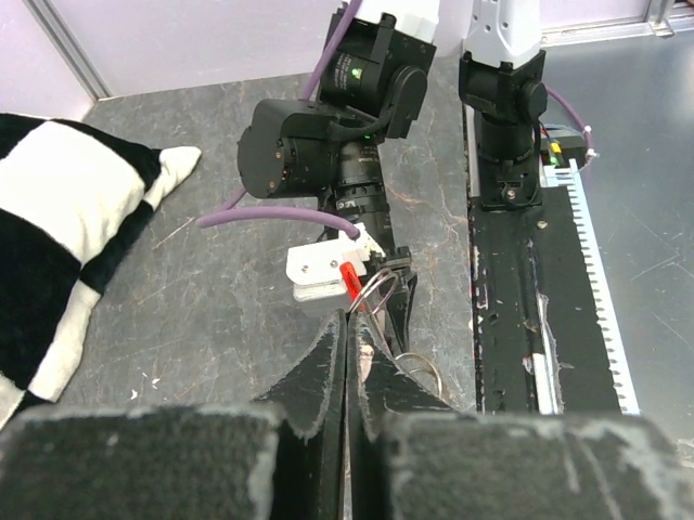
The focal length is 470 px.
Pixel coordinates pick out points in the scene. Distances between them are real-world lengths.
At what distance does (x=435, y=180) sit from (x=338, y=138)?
27.8 cm

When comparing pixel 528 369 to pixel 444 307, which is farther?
pixel 444 307

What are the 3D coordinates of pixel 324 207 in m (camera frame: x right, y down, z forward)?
(-0.018, -0.043, 0.382)

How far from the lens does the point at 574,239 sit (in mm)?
500

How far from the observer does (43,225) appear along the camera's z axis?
1.697 feet

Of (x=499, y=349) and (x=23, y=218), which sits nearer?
(x=499, y=349)

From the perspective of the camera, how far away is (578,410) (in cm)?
39.3

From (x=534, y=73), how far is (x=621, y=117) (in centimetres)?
20.4

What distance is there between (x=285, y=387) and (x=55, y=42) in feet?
3.410

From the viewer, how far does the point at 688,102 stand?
0.596m

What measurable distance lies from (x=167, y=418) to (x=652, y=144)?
2.213ft

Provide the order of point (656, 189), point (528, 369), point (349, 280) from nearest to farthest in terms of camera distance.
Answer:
point (349, 280) < point (528, 369) < point (656, 189)

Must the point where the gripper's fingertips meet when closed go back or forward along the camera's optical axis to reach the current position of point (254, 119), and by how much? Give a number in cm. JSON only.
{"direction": "forward", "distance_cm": 18.4}

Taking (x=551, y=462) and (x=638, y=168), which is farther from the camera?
(x=638, y=168)

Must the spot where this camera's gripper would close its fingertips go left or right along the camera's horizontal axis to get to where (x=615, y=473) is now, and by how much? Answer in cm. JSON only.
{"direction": "right", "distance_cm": 1.8}

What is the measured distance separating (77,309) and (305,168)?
37.2 cm

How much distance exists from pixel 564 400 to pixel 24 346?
51.8 cm

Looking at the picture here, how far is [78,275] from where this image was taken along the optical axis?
55.2 centimetres

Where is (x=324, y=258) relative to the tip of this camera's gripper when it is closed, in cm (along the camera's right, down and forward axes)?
(-1.5, -2.0, 15.9)

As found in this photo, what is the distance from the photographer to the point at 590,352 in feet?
1.384

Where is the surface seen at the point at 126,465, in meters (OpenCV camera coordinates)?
(-0.015, 0.014, 0.031)

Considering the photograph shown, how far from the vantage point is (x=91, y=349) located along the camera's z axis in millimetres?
543

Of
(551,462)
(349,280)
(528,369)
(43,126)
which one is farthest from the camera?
(43,126)

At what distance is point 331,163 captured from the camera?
14.15 inches

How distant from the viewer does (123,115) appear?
875 millimetres

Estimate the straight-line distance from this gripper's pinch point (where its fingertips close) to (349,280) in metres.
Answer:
0.134

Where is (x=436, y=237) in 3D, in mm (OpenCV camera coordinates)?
(104, -26, 545)
